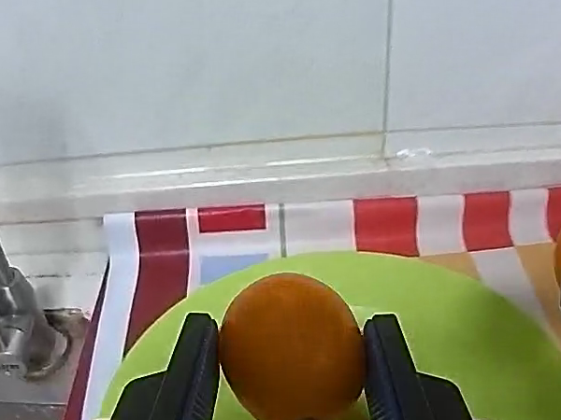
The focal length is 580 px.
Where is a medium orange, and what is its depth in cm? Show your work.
Pixel: (288, 335)
Endpoints: (229, 385), (356, 322)
Apparent span = sqrt((356 - 229)**2 + (385 - 322)**2) = 142 px
True span ~ 3.0 cm
Distance = focal length * true span / apparent span = 580 * 3.0 / 142 = 12.3 cm
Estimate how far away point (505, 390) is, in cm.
24.6
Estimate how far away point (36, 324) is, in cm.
28.8
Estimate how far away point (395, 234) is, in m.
0.356
